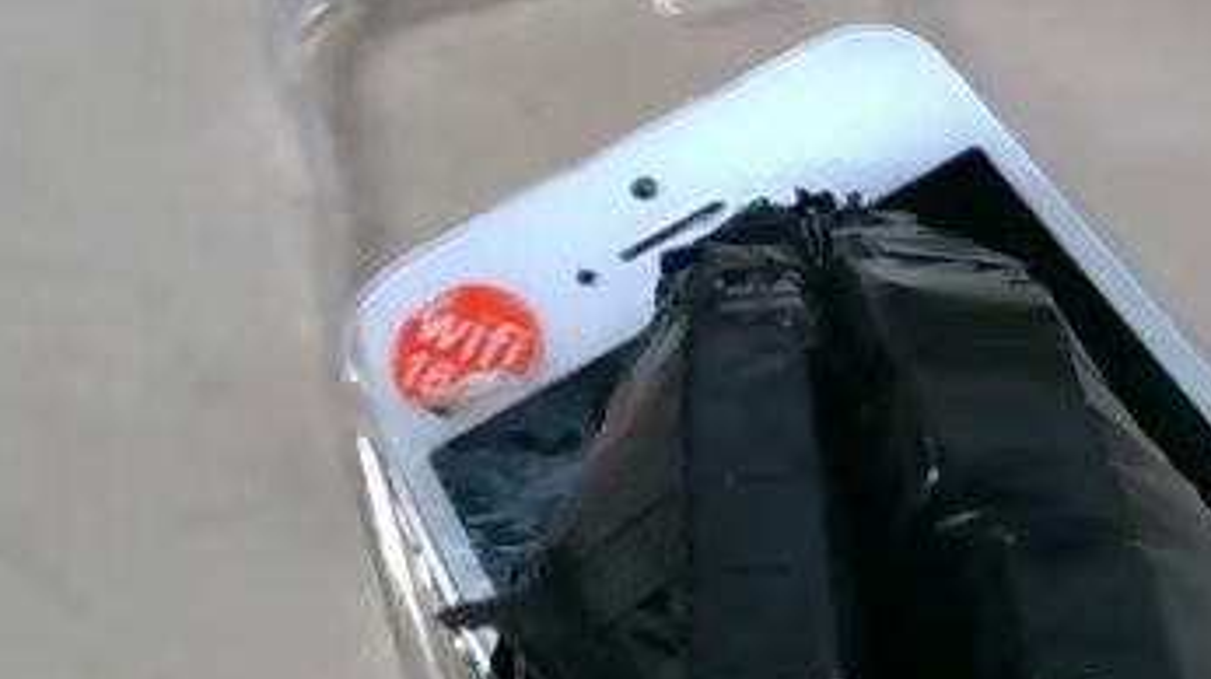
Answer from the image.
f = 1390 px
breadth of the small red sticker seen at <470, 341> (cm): 1.1
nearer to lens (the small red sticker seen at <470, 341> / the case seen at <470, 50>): small red sticker
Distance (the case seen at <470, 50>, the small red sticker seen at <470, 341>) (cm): 3.2
